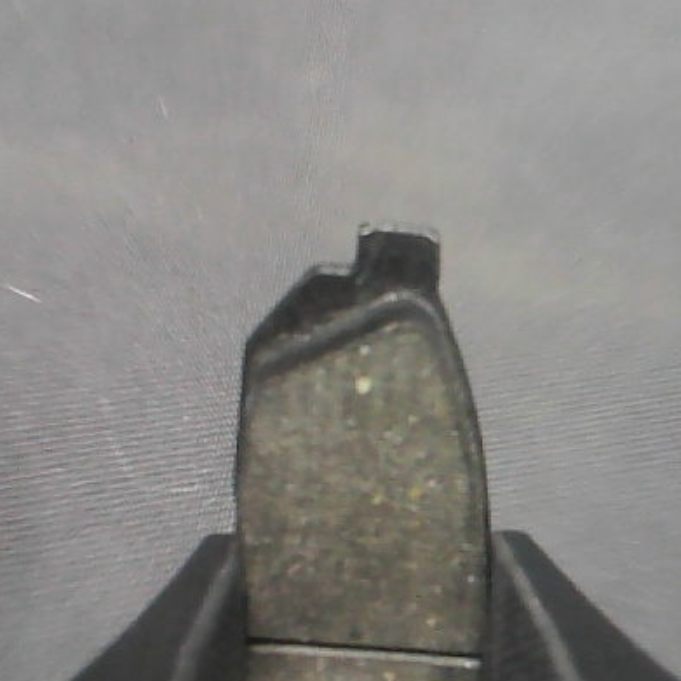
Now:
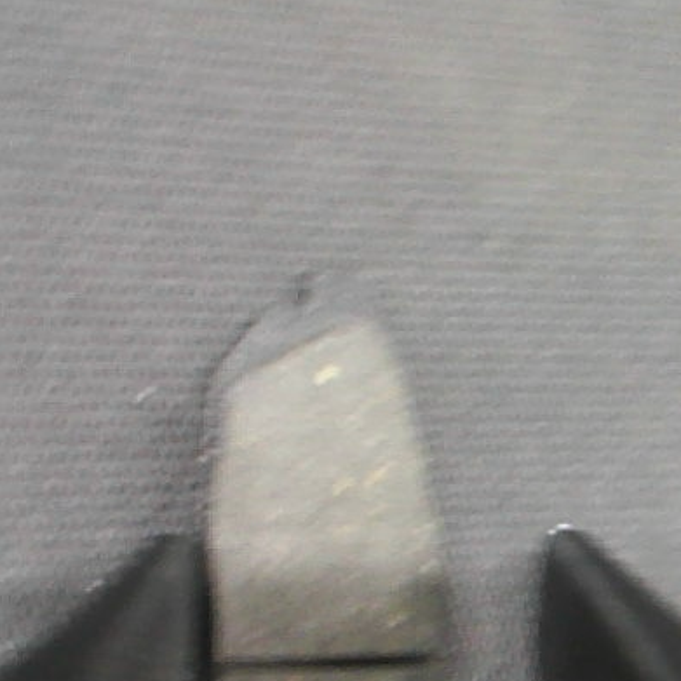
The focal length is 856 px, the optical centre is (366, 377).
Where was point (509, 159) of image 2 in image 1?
hidden
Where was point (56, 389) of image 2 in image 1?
[218, 386]
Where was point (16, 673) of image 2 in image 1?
on the gripper
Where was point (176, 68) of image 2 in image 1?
[247, 243]
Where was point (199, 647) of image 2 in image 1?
on the gripper
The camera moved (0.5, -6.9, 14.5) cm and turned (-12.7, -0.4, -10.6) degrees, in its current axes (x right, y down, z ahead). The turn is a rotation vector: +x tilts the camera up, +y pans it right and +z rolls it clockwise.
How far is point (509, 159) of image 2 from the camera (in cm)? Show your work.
In image 1: hidden, so can't triangulate
Depth ≈ 14.6 cm
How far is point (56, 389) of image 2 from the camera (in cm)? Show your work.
In image 1: (218, 386)
Lens distortion: small
Corrected for the turn = (218, 386) rotated by (12.7, 0.4, 10.6) degrees = (239, 167)
Shift in y = 167 - 389 = -222 px
Pixels from centre = 167 - 377 = -210 px
Depth = (focal length · move down - pixels from centre · move ahead) / shift = (856 · (-6.9) - (-210) · 14.5) / (-222) = (-5906.4 - (-3045)) / (-222) = -2861.4 / (-222) = 12.9 cm
